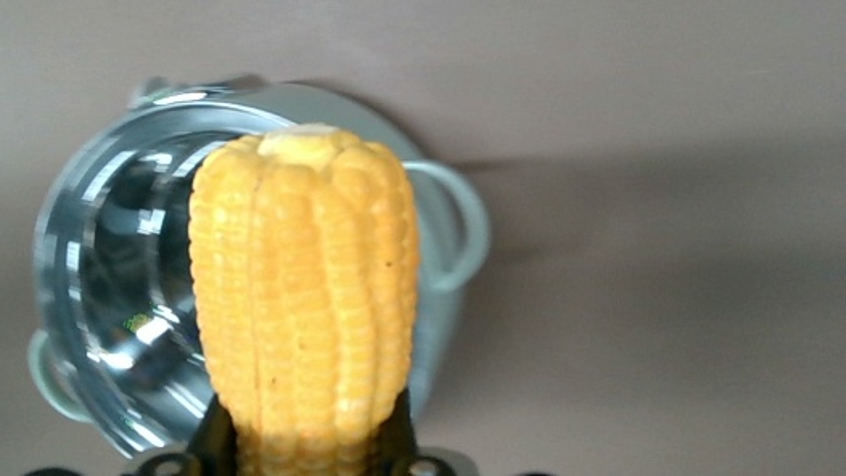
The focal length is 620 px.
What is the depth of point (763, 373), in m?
0.406
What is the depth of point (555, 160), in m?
0.413
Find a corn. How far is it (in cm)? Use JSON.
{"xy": [304, 216], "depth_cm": 12.2}
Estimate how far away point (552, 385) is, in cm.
44.5
